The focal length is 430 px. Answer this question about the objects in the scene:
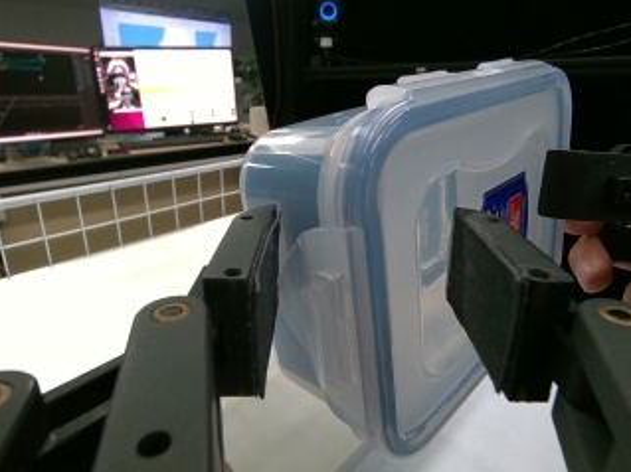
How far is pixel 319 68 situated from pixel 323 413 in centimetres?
131.3

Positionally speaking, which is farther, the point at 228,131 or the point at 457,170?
the point at 228,131

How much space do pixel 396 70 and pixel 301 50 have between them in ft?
1.24

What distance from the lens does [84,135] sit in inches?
70.34

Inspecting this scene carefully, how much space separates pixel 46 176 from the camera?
44.82 inches

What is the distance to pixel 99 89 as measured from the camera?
5.904 ft

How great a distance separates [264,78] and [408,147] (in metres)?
1.54

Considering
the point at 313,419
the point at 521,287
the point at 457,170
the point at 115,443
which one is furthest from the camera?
the point at 313,419

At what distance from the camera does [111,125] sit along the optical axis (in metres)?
1.86

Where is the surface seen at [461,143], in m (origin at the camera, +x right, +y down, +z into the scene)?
(0.042, -0.026, 0.121)

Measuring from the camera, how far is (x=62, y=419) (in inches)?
2.45

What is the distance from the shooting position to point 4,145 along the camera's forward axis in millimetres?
1561

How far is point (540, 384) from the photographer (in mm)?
75

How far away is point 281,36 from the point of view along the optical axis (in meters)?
1.46

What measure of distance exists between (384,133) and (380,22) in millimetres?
1456

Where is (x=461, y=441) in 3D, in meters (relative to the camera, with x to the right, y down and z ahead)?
(0.137, 0.192, 0.398)

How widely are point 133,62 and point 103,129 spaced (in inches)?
12.57

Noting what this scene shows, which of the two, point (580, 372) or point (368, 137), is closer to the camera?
point (580, 372)

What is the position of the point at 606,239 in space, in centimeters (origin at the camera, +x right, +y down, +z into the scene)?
(13.6, 0.2, 19.8)

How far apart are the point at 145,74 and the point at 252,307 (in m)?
2.10

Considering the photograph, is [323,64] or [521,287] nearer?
[521,287]

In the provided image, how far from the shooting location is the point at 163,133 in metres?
2.00

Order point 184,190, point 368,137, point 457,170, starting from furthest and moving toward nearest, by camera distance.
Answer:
point 184,190, point 457,170, point 368,137
